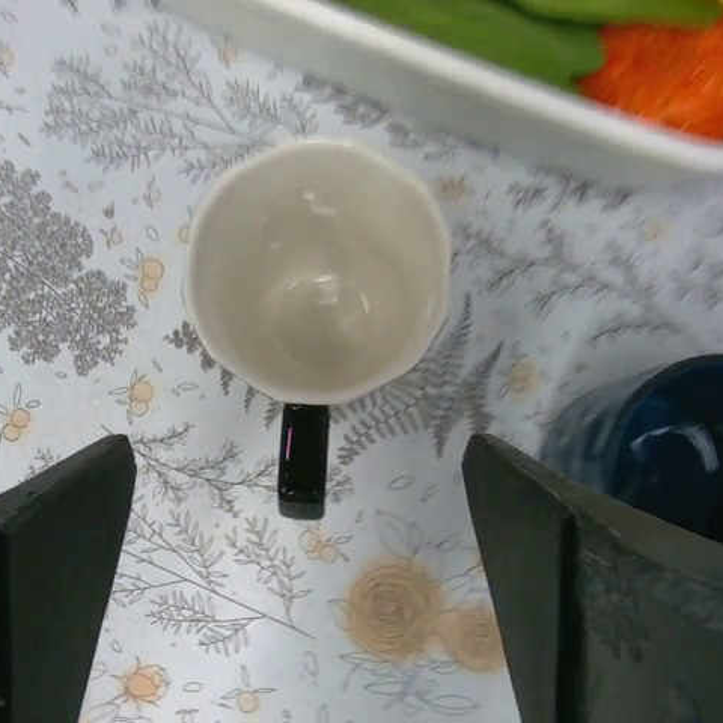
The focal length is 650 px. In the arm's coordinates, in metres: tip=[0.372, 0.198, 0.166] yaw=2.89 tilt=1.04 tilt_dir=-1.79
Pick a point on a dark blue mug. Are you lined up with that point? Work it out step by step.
Dark blue mug: at (714, 440)
Where the gripper would land if lowered straight down: (310, 455)
Offset right in the picture ≈ 0.171 m
Offset up in the picture ≈ 0.008 m
Picture right, in the arm's axes = (cos(yaw), sin(yaw)) = (cos(2.89), sin(2.89)) = (-0.969, 0.249)
Picture up, in the arm's axes = (-sin(yaw), cos(yaw)) = (-0.249, -0.969)
Move = offset right * picture right + offset up * picture up = 0.171 * (-0.969, 0.249) + 0.008 * (-0.249, -0.969) = (-0.168, 0.035) m
New position = tip + move = (0.372, 0.198) + (-0.168, 0.035) = (0.204, 0.233) m
Length of the move = sqrt((-0.168)^2 + 0.035^2) = 0.172 m
Lined up (within 0.02 m)? 0.172 >= 0.02, so no
